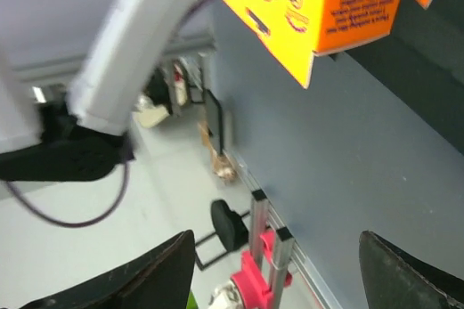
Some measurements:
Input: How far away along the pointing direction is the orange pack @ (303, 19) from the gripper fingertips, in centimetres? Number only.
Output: 7.0
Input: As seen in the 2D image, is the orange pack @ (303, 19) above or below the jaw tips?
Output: above
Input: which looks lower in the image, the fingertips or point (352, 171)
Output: the fingertips
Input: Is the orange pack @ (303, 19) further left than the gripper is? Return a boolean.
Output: false
